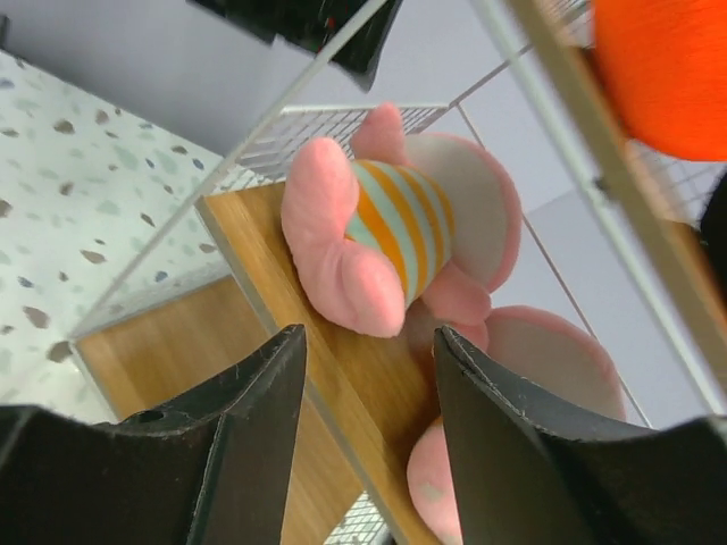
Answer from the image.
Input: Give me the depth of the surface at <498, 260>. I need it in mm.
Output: ~272mm.
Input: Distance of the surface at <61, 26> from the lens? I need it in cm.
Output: ~46cm.
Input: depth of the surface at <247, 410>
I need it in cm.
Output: ~8cm.
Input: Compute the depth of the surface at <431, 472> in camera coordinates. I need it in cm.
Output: ~20cm.
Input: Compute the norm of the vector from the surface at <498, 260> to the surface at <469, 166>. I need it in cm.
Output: ~6cm.
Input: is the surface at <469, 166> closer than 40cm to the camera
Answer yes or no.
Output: Yes.
